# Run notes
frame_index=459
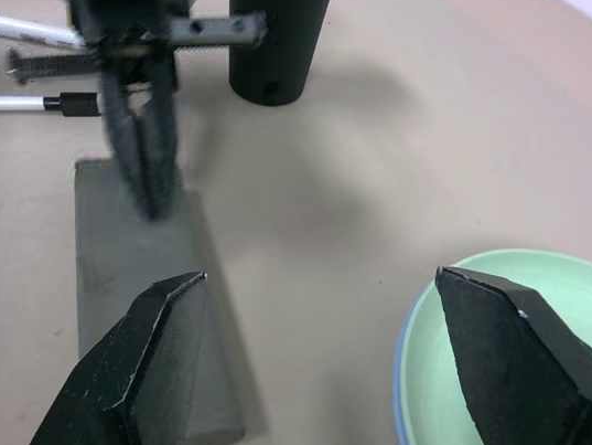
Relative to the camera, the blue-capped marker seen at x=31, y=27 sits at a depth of 30 cm.
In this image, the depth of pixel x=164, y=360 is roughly 7 cm.
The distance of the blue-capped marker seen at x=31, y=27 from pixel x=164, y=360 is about 32 cm.
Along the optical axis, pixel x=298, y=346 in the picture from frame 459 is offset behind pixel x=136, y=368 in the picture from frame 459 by 14 cm.
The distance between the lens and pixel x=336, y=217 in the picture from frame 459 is 26 cm.
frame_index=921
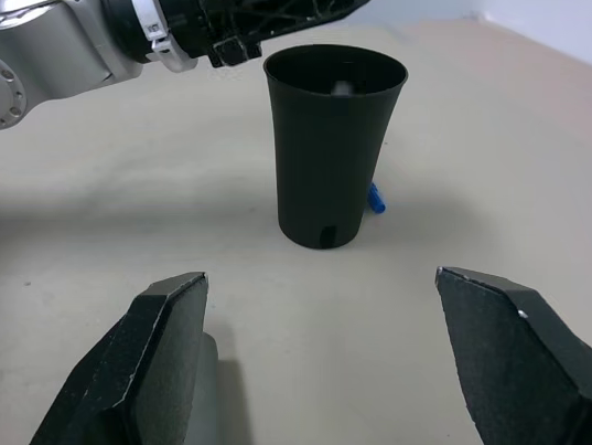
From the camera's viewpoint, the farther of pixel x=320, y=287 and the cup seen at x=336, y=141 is pixel x=320, y=287.
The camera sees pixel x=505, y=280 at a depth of 9 cm.
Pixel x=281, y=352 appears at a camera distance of 21 cm.
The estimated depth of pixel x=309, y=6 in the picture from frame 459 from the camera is 26 cm.
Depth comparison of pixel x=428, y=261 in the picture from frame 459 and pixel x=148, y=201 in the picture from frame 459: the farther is pixel x=428, y=261 in the picture from frame 459.
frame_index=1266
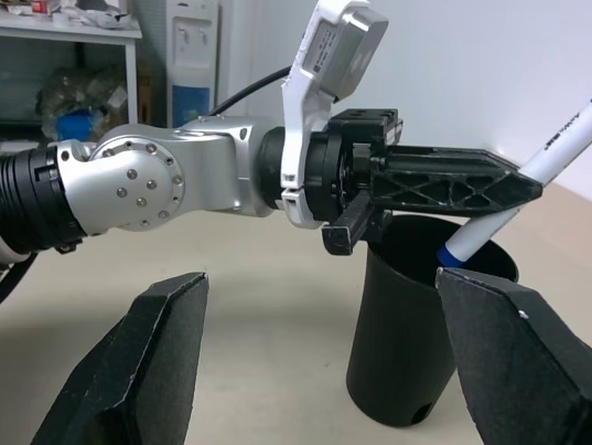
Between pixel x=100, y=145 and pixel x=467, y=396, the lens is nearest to pixel x=467, y=396.
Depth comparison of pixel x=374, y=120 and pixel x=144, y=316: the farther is pixel x=374, y=120.
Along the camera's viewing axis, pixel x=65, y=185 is 22 cm out.
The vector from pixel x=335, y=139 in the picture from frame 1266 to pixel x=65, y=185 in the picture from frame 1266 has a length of 14 cm.
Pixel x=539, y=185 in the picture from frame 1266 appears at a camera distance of 19 cm.
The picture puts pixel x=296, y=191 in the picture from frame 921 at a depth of 25 cm.
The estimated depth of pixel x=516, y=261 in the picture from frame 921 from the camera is 27 cm.
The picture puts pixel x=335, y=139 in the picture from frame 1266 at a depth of 21 cm.
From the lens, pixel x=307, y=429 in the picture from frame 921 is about 18 cm away.
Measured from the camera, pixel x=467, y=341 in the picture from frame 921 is 9 cm away.
